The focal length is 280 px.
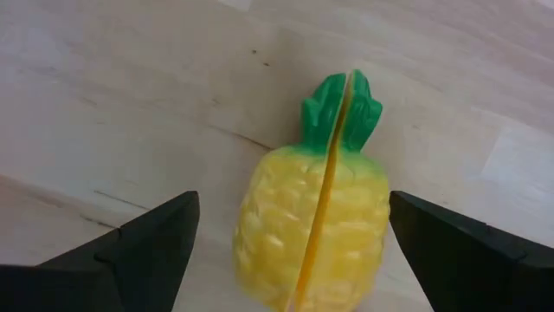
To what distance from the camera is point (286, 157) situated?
8.6 centimetres

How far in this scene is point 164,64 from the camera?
10.6 centimetres

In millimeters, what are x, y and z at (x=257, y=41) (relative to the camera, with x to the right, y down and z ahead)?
(-7, -43, 106)

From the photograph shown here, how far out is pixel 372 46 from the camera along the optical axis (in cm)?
10.8

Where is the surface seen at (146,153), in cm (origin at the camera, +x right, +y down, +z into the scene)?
(-5.1, 0.0, 11.2)

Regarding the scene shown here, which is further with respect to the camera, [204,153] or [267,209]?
[204,153]

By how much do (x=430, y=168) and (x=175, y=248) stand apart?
0.342ft

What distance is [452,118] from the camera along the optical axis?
115 mm

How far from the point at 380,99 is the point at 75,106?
119mm

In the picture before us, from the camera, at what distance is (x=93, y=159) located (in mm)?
111

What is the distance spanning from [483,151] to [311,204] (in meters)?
0.090

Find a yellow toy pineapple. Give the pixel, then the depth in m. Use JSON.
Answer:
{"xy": [316, 230], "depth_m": 0.077}

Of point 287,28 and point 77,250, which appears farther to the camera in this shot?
point 287,28

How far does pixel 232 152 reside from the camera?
0.113 m

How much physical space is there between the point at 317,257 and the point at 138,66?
93 millimetres

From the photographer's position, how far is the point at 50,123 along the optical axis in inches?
4.26

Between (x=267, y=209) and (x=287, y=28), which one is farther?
(x=287, y=28)

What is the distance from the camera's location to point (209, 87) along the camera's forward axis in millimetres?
108
